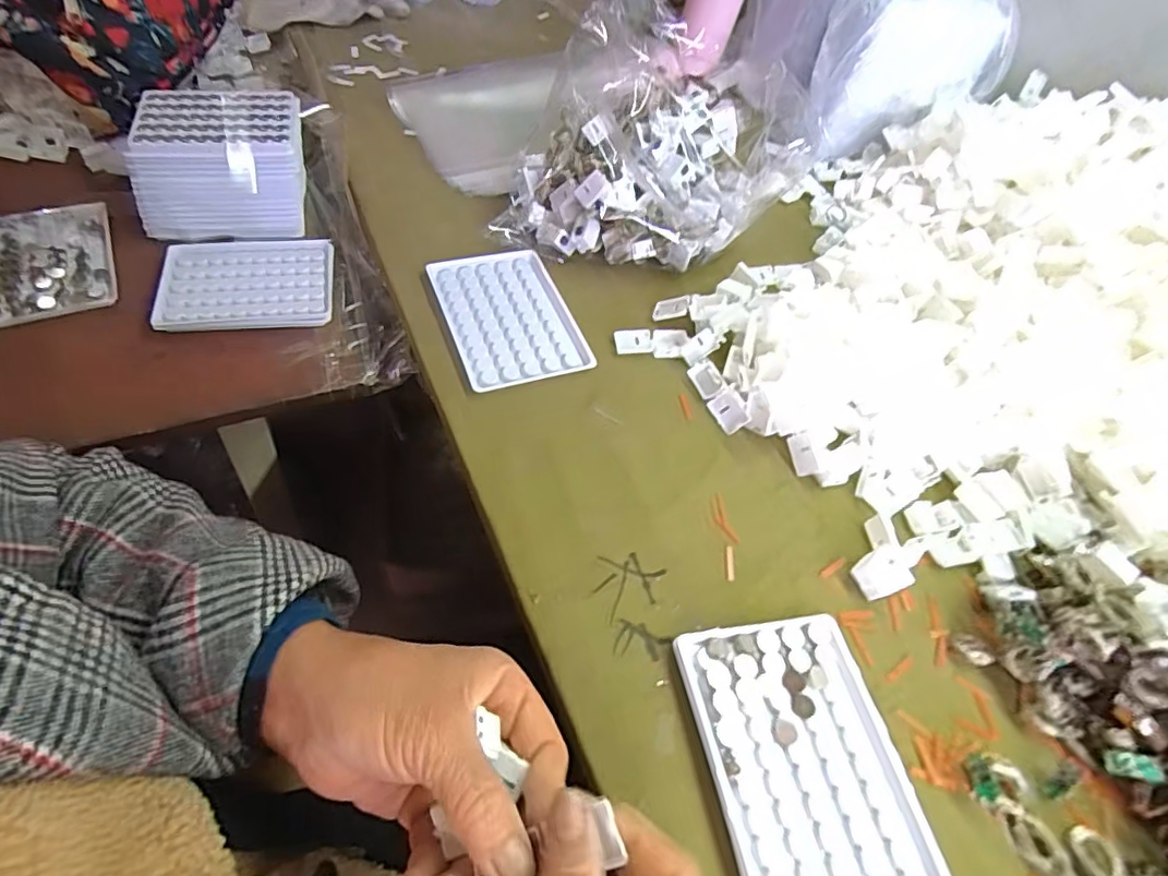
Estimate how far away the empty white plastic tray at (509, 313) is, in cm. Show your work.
Edge pixels: (485, 255), (535, 381)
Physical span: about 10.3 cm
Span in the image = sqrt((535 - 485)^2 + (381 - 255)^2) = 136 px
Focal length: about 610 px
Depth = focal length * physical span / span in the image = 610 * 10.3 / 136 = 46.2 cm
